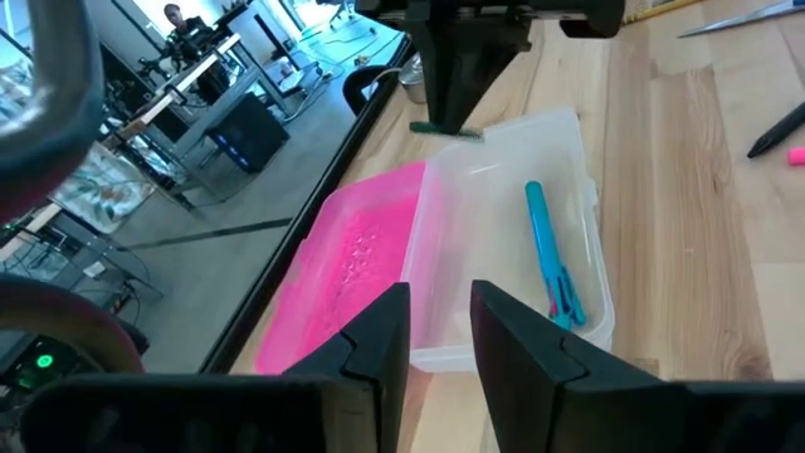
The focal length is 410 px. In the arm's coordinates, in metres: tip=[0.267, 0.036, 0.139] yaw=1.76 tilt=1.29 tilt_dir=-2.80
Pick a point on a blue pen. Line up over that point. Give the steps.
Blue pen: at (566, 315)
Spot straight below the gripper: below the image
Offset right in the image ≈ 0.025 m
Offset up in the image ≈ 0.082 m
Image right, in the arm's axes = (cos(yaw), sin(yaw)) = (cos(1.76), sin(1.76)) = (-0.188, 0.982)
Image up, in the arm's axes = (-sin(yaw), cos(yaw)) = (-0.982, -0.188)
Move = offset right × image right + offset up × image up = 0.025 × (-0.188, 0.982) + 0.082 × (-0.982, -0.188) = (-0.085, 0.009) m
New position = tip + move = (0.267, 0.036) + (-0.085, 0.009) = (0.182, 0.045) m
Length of the move = √((-0.085)² + 0.009²) = 0.085 m
Already lined up (within 0.02 m)? 0.085 ≥ 0.02, so no
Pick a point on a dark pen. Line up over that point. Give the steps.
Dark pen: at (767, 139)
Spot straight below the gripper: below the image
Offset right in the image ≈ 0.176 m
Offset up in the image ≈ 0.159 m
Image right, in the arm's axes = (cos(yaw), sin(yaw)) = (cos(1.76), sin(1.76)) = (-0.188, 0.982)
Image up, in the arm's axes = (-sin(yaw), cos(yaw)) = (-0.982, -0.188)
Move = offset right × image right + offset up × image up = 0.176 × (-0.188, 0.982) + 0.159 × (-0.982, -0.188) = (-0.189, 0.143) m
New position = tip + move = (0.267, 0.036) + (-0.189, 0.143) = (0.078, 0.179) m
Length of the move = √((-0.189)² + 0.143²) = 0.237 m
Already lined up (within 0.02 m)? 0.237 ≥ 0.02, so no
